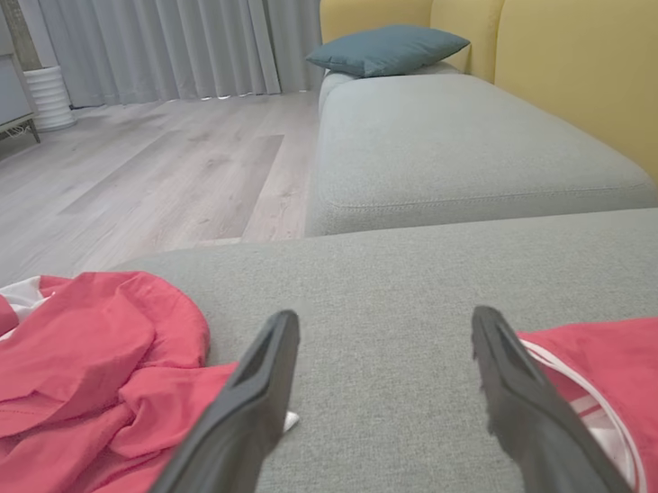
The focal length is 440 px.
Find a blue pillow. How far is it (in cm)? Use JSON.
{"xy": [393, 49], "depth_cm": 159.0}
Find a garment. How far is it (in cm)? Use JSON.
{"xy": [85, 389], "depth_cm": 23.8}
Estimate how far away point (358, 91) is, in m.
1.299
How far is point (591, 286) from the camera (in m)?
0.350
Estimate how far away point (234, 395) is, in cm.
7.7
